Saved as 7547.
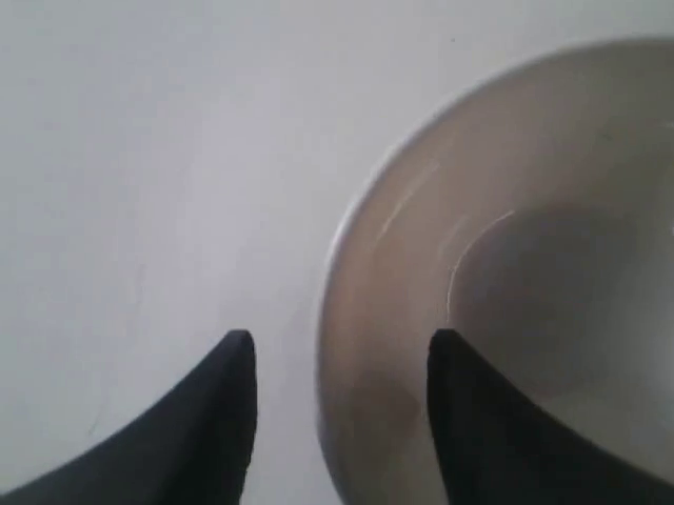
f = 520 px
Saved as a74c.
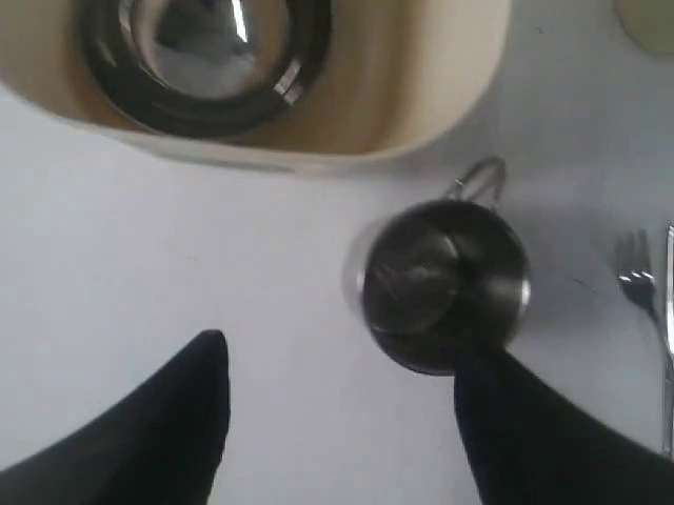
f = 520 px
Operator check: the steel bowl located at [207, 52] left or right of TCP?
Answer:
left
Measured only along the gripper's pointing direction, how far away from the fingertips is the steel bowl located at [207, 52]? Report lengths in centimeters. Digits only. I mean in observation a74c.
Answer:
20.7
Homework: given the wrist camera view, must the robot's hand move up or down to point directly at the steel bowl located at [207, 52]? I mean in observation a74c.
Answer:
up
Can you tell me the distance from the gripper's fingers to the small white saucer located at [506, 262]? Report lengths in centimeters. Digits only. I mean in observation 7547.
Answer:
5.7
